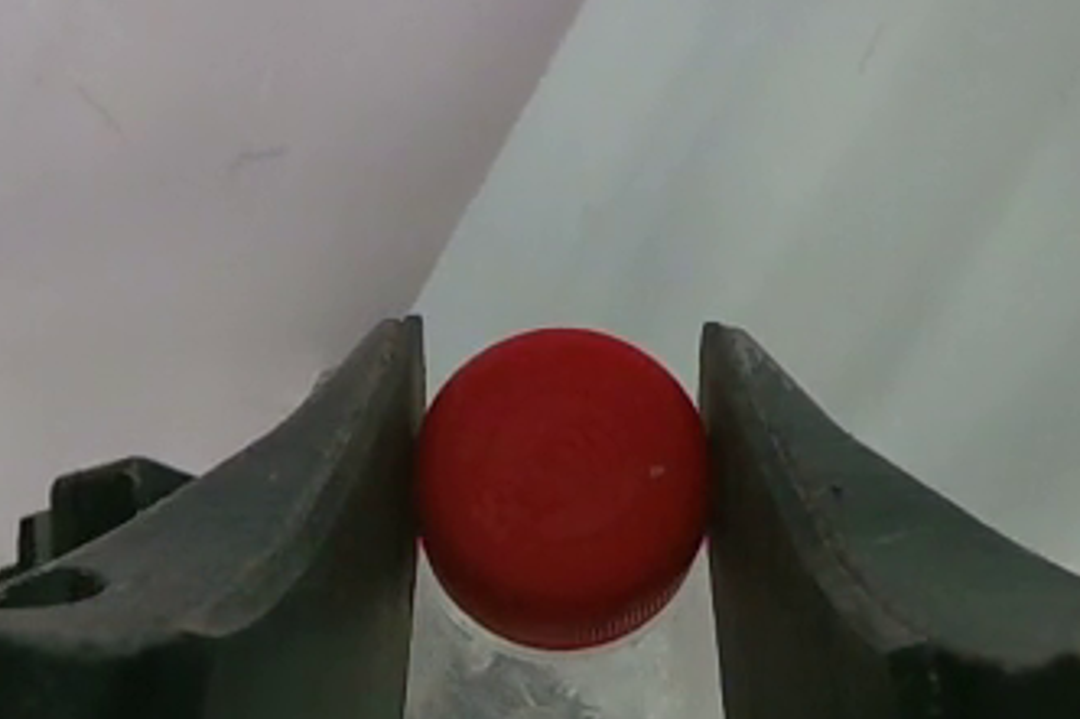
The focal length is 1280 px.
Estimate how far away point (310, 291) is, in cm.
84.1
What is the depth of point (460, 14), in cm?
81.0
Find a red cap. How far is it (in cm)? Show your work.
Position in the image: (557, 444)
Opposite edges: (562, 330), (562, 645)
Size in pixels = 645 - 330 = 315 px
Real size ≈ 3.2 cm
Distance from the camera = focal length · real size / size in pixels = 1280 · 3.2 / 315 = 13.0 cm
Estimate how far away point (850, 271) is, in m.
0.531
